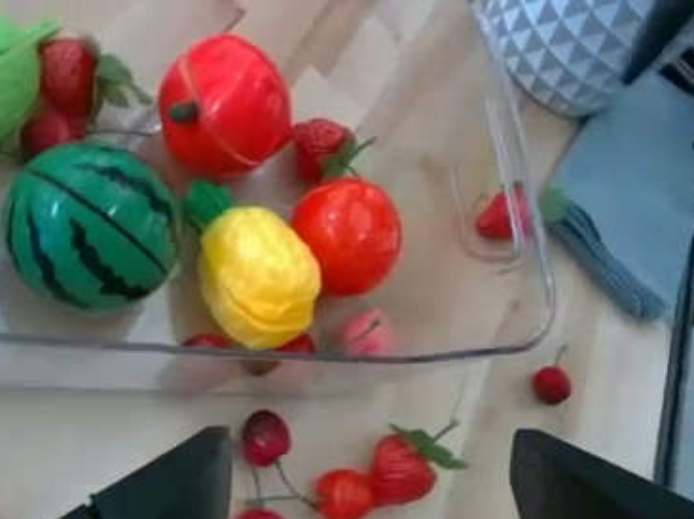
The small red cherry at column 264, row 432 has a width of 0.021 metres.
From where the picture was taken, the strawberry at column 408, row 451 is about 0.275 metres away.
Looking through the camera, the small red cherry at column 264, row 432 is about 0.256 metres away.
